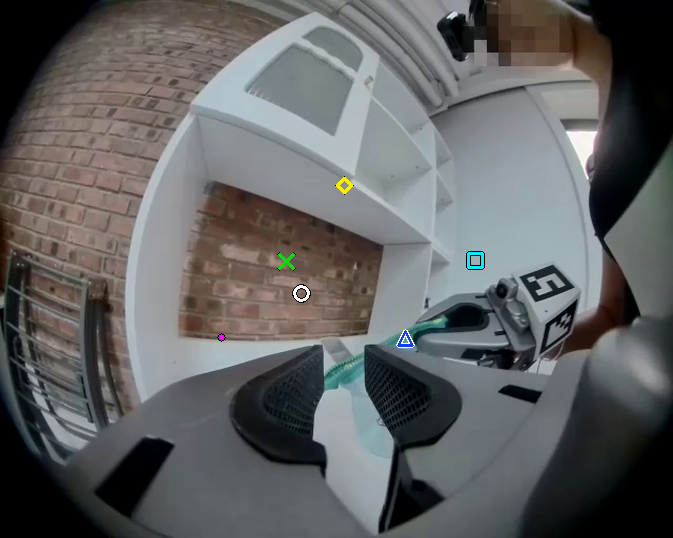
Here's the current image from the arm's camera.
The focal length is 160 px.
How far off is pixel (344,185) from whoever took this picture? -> It's 31 centimeters away.
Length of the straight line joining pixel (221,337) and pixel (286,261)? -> It's about 34 centimeters.
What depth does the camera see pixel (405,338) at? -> The depth is 16 centimeters.
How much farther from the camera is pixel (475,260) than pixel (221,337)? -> 24 centimeters behind.
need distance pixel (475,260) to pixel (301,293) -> Looks like 83 centimeters.
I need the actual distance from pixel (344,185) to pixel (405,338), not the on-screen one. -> That's roughly 30 centimeters.
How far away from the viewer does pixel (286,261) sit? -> Maybe 54 centimeters.
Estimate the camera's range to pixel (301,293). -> 58 centimeters, roughly.
